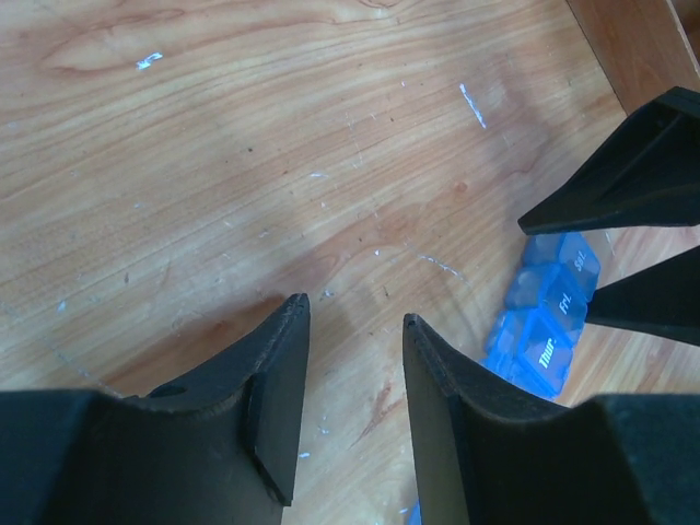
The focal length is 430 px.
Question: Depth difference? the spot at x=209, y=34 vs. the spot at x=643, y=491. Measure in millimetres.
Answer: 118

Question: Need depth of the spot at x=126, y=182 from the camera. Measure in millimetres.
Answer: 128

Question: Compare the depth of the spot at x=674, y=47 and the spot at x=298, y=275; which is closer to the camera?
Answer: spot at x=298, y=275

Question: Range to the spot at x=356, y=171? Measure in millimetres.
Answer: 177

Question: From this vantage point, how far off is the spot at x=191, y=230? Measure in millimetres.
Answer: 138

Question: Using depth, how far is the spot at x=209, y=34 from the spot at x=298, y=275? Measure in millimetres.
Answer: 90

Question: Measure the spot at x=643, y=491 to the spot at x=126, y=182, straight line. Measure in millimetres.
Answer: 140

